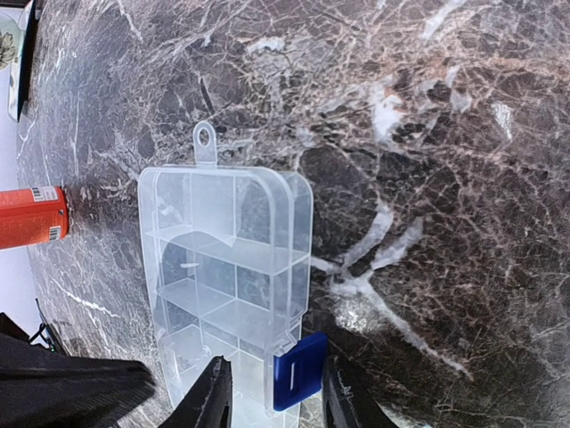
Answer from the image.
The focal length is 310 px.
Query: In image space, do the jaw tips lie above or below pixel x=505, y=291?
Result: In the image, the jaw tips are below pixel x=505, y=291.
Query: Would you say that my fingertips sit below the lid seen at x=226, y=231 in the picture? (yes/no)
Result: Yes.
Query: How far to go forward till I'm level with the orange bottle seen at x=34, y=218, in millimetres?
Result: About 128 mm along the axis.
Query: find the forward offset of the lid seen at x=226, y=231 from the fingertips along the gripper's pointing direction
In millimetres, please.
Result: 30 mm ahead.
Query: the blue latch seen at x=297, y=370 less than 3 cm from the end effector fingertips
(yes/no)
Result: Yes
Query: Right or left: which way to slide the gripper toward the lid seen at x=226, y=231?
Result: I'm going with left.
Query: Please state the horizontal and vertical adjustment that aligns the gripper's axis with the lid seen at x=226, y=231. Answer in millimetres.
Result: It's 18 mm to the left and 37 mm up in the gripper's frame.
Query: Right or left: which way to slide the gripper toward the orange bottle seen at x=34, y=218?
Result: Left, that's it.
